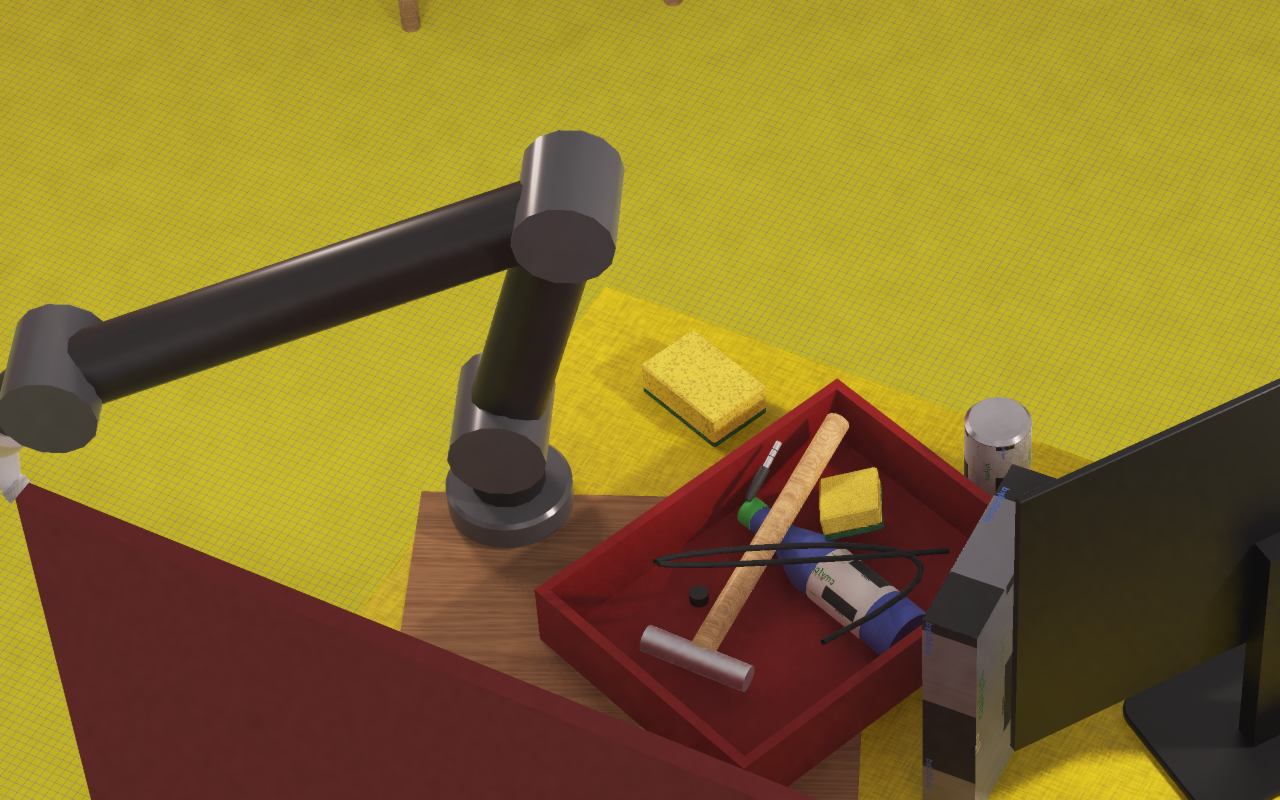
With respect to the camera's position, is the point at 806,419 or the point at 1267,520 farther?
the point at 806,419

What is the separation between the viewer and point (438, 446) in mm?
5308

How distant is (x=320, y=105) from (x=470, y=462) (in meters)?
1.867

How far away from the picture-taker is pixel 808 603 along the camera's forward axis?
3988 millimetres

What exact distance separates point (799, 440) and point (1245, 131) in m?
1.733

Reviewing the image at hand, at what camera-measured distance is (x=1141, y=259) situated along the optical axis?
17.948 ft

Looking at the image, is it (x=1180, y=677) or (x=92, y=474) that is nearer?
(x=1180, y=677)

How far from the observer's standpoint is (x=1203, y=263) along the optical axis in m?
5.459

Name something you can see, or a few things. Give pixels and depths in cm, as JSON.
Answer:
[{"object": "box", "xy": [973, 656], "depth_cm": 362.3}, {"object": "can", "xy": [996, 441], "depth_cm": 396.1}]

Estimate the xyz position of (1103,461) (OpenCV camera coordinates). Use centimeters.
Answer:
(39.4, 5.2, 345.8)

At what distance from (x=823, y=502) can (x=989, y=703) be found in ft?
1.151

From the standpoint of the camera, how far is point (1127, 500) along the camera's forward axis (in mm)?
3508

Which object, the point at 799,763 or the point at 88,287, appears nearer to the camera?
the point at 799,763

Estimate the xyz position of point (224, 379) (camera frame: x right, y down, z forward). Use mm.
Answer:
(-553, -27, 5410)

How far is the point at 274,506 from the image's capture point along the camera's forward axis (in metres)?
5.252

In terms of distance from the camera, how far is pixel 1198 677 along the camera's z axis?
3.891 meters

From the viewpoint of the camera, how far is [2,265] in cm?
557.9

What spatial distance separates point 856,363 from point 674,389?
125.3 cm
